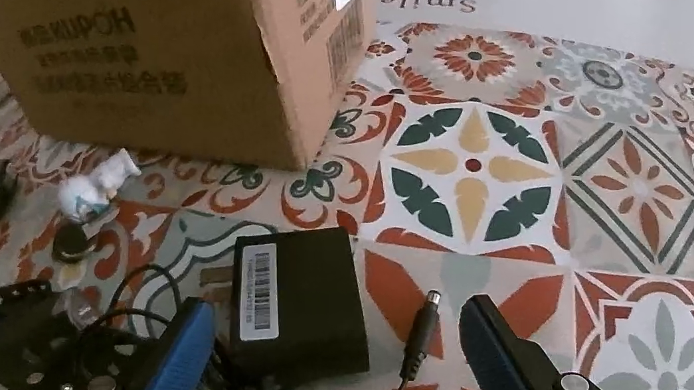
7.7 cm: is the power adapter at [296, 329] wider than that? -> No
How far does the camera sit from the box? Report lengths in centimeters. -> 13.0
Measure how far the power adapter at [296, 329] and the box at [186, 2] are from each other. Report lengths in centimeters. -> 11.8
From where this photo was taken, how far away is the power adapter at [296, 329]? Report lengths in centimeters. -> 11.5
